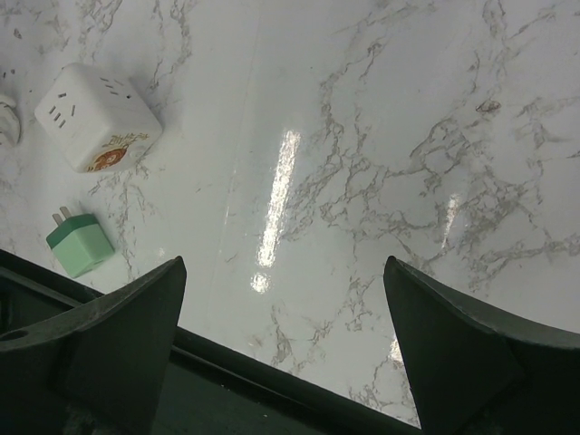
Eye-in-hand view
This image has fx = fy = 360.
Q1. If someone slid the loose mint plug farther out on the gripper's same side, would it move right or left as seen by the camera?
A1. Left

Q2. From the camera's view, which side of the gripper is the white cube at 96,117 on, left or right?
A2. Left

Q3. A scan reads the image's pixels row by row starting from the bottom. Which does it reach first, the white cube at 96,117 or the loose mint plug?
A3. The loose mint plug

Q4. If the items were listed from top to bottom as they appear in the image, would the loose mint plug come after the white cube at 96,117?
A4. Yes

